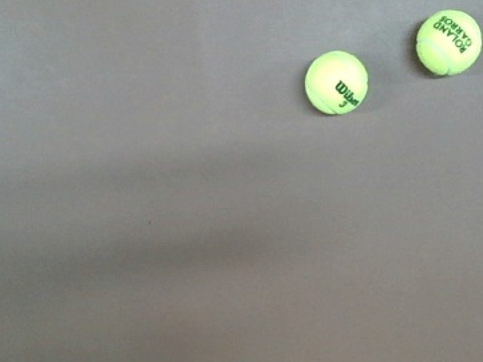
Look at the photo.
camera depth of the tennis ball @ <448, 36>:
531 millimeters
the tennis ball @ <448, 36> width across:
66 millimeters
